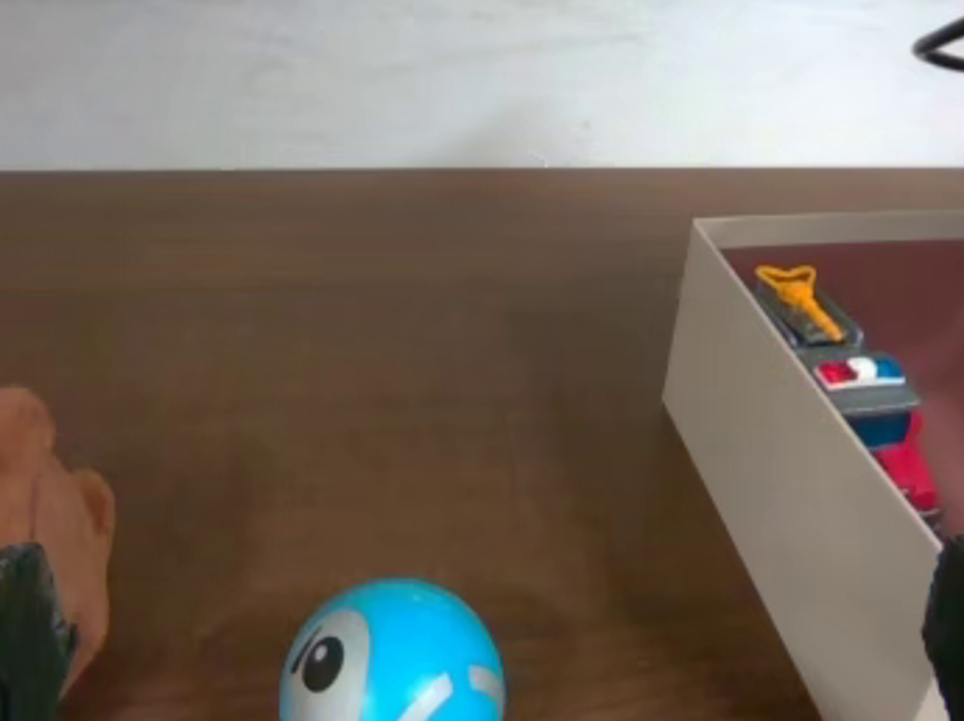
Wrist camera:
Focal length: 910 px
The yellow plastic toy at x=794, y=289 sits 14.0 inches from the camera.
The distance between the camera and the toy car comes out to 12.3 inches.
